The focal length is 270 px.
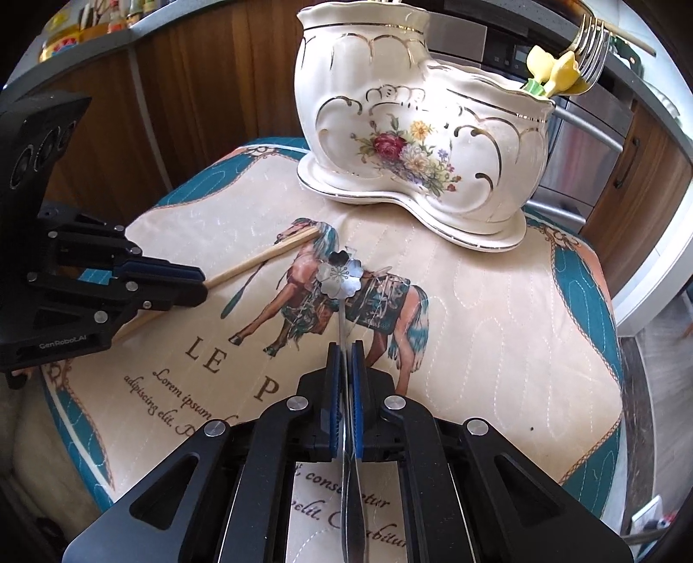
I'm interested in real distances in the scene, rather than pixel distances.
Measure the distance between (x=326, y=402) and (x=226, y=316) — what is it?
89 mm

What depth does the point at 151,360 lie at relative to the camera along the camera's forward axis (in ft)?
0.394

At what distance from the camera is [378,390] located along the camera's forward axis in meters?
0.088

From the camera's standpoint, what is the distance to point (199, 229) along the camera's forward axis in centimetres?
18.7

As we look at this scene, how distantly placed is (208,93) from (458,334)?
0.561 metres

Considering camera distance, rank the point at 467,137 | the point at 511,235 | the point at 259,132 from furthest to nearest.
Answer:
the point at 259,132, the point at 511,235, the point at 467,137

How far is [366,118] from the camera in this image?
0.128 m

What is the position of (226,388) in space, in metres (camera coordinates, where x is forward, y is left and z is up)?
(0.115, 0.059, -0.050)

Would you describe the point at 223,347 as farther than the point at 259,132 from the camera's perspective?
No

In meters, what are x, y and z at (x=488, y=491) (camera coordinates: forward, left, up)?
(0.041, -0.033, -0.048)

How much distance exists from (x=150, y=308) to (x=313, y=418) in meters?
0.109

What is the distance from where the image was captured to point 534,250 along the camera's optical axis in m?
0.174

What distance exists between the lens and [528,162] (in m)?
0.106

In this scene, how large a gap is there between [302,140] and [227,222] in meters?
0.151

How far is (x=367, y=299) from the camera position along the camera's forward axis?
0.150 meters

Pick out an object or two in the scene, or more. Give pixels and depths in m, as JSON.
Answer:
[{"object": "flower-headed spoon", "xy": [340, 275], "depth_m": 0.159}]

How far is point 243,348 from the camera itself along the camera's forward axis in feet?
0.423

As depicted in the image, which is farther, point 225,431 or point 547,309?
point 547,309
